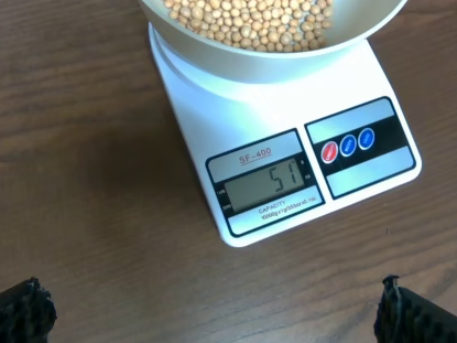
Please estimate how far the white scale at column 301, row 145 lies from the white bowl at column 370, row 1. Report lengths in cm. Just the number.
9.5
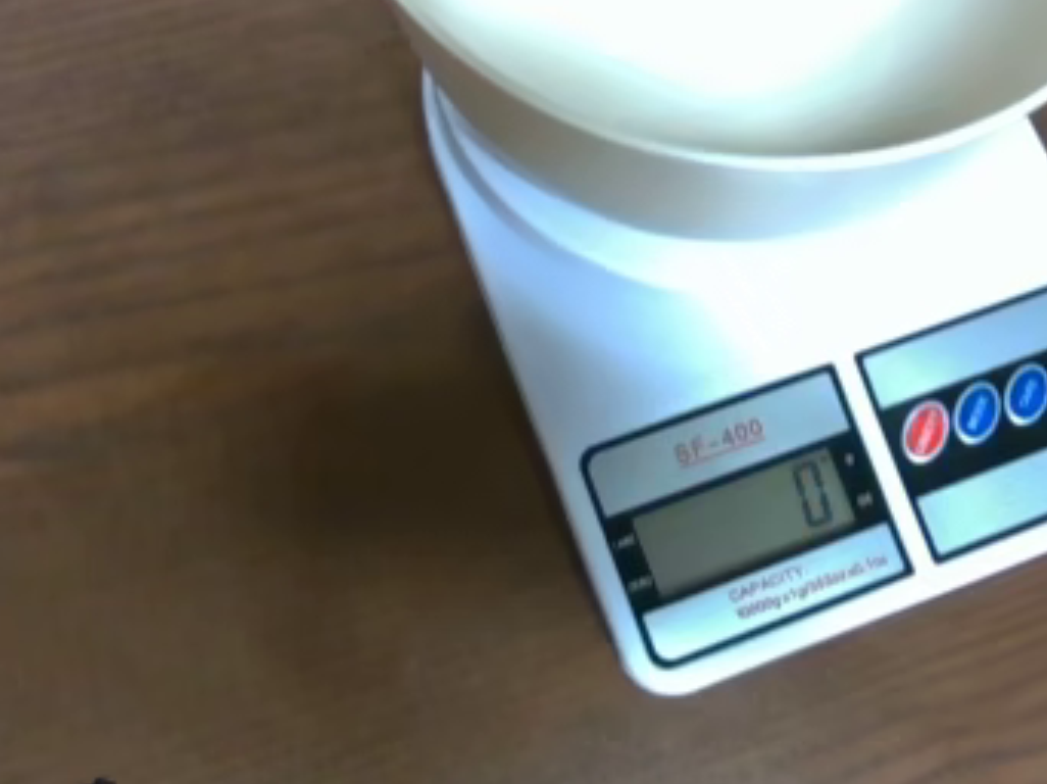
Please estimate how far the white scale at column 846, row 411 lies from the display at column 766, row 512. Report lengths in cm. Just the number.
3.2
